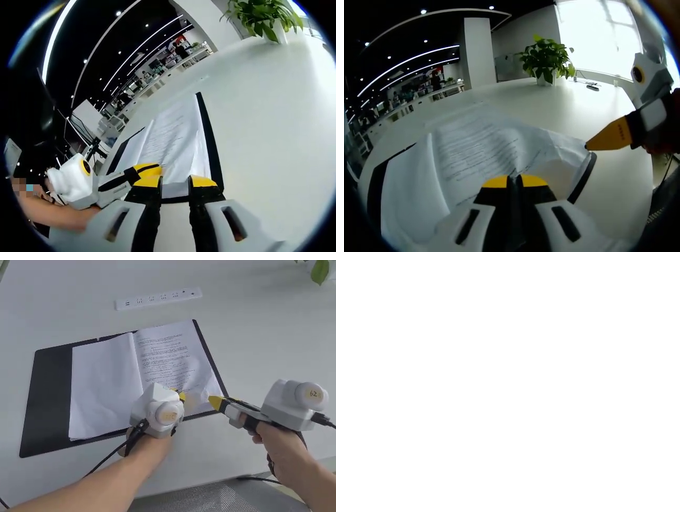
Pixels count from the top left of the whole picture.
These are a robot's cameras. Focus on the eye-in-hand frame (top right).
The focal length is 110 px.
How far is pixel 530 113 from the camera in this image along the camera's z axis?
0.985 feet

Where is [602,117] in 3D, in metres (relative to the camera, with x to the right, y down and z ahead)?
(0.255, -0.024, 0.242)

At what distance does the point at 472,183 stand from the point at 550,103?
13.37 inches

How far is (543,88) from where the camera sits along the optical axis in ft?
2.040

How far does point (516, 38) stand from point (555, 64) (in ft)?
9.426

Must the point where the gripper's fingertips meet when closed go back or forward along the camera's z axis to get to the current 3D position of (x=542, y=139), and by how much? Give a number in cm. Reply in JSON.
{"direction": "forward", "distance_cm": 5.8}

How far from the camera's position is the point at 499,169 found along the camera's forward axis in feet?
0.429

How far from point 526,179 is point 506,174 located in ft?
0.111

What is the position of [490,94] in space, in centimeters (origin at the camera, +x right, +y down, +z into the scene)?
(-13.0, -17.8, 59.8)

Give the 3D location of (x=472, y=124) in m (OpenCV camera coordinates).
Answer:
(-0.097, -0.003, 0.253)

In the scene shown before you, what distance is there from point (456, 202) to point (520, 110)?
0.283m

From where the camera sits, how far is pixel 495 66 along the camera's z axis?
3256mm

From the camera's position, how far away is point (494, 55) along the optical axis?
10.773 feet

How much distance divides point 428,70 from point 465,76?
426.5cm

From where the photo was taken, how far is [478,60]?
91.08 inches

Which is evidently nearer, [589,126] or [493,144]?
[493,144]

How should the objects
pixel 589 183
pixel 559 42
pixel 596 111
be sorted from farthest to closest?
1. pixel 559 42
2. pixel 596 111
3. pixel 589 183

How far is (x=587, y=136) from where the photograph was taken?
0.183 m

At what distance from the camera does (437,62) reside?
4.281 metres

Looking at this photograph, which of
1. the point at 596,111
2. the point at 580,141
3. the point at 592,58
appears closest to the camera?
the point at 580,141

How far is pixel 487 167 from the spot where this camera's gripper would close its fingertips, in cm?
4.2

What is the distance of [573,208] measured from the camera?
0.154 ft

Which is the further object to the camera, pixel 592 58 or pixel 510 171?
pixel 592 58

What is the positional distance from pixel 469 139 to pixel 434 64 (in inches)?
267.69

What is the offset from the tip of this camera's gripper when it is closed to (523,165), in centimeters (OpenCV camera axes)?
(0.9, -0.9, 1.8)

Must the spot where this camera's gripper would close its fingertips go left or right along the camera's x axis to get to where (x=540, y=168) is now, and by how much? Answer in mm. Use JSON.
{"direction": "right", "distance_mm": 29}

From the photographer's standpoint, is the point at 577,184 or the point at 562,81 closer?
the point at 577,184
